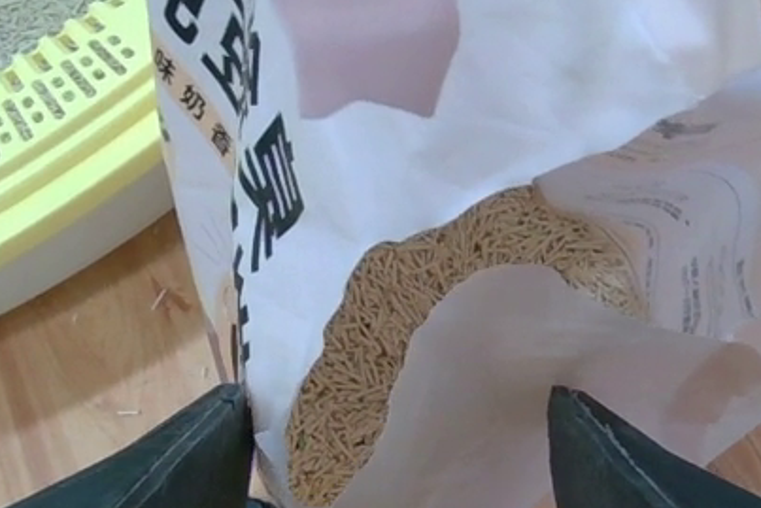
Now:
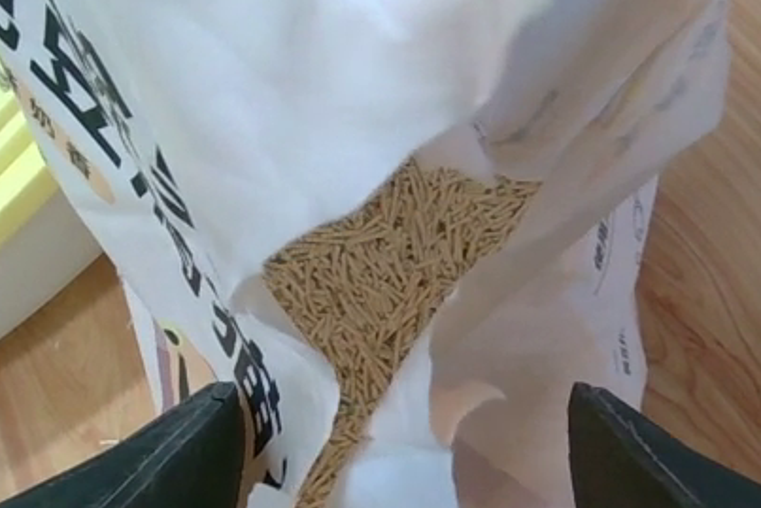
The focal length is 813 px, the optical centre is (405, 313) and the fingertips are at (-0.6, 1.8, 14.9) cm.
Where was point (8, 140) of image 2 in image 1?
[119, 117]
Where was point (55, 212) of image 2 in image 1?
[142, 186]
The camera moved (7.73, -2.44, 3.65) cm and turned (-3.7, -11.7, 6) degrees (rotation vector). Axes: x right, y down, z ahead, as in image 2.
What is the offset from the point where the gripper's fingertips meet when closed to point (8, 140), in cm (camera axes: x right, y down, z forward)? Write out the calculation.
In image 1: (119, 117)
Lens distortion: small
Corrected for the turn = (119, 117) rotated by (3.7, 11.7, -6) degrees = (271, 94)
Disparity in x = 271 - 8 = 263 px
Pixels from centre = 271 - 405 = -134 px
Depth = (focal length * move right - pixels from centre * move ahead) / disparity = (813 * 7.73 - (-134) * 3.65) / 263 = (6284.49 - (-489.1)) / 263 = 6773.59 / 263 = 25.8 cm
Right of the camera ≈ -12.7 cm
Down from the camera ≈ -5.5 cm
From the fingertips = (right, down, depth) - fingertips = (-12.7, -5.5, 25.8) - (-0.6, 1.8, 14.9) = (-12.1, -7.3, 10.9) cm
Would the fingertips close on that exact spot? no
